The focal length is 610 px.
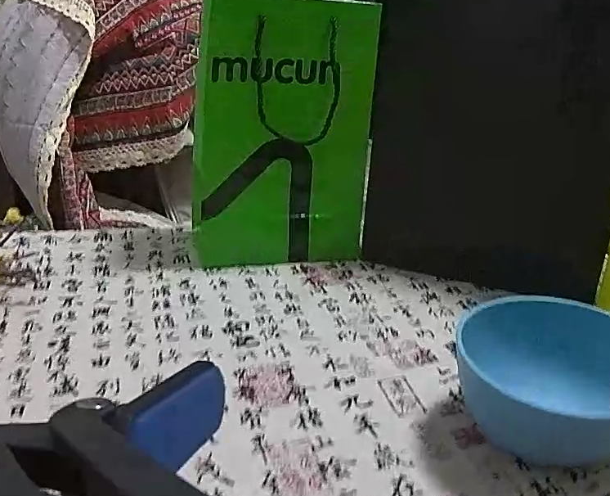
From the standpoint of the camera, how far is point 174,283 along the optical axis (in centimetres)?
58.9

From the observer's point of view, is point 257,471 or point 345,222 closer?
point 257,471

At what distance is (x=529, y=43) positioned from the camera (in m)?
0.520

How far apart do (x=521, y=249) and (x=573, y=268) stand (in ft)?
0.188

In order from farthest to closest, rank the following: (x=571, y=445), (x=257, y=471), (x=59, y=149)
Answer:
(x=59, y=149) → (x=257, y=471) → (x=571, y=445)

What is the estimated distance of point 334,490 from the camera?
349 mm

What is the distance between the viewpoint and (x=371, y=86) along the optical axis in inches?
23.28

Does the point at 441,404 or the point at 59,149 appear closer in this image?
the point at 441,404

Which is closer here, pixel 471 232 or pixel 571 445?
pixel 571 445

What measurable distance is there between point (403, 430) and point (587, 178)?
12.15 inches

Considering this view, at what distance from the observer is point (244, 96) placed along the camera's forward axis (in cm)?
56.6

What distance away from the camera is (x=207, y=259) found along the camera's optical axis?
622mm

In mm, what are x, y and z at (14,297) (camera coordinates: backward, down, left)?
(-535, 49, 279)

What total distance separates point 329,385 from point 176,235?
1.057 feet

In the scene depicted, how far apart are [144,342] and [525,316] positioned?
302 mm

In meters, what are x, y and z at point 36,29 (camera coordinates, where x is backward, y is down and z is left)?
(-0.979, -0.375, 0.499)

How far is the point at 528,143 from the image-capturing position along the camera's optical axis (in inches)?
21.69

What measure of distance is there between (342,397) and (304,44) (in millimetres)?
325

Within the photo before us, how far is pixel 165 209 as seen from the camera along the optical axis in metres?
1.287

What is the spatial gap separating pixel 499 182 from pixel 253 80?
0.258 metres

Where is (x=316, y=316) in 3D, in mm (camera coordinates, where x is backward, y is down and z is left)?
(-546, 61, -9)

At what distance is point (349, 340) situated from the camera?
1.682 ft

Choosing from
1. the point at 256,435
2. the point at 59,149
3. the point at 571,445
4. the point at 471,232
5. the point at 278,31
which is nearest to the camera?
the point at 571,445
